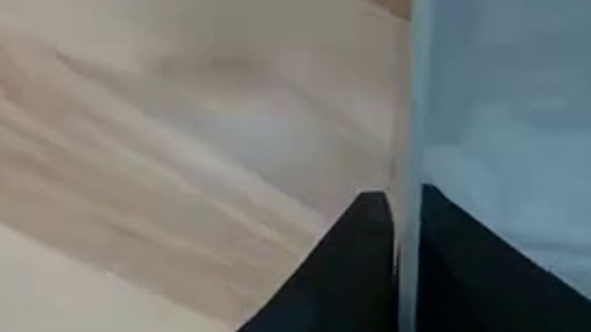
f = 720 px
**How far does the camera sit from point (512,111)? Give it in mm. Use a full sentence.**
From the viewpoint of this photo, point (512,111) is 152 mm away.

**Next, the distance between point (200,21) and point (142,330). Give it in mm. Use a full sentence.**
Between point (200,21) and point (142,330), the distance is 81 mm.

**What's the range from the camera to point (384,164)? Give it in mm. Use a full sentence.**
Point (384,164) appears at a camera distance of 165 mm.

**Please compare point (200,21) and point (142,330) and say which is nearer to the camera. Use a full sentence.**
Of point (200,21) and point (142,330), the one in front from the camera's view is point (200,21).

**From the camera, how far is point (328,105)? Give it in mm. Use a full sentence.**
From the viewpoint of this photo, point (328,105) is 161 mm away.

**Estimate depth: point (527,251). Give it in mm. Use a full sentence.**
Point (527,251) has a depth from the camera of 162 mm.

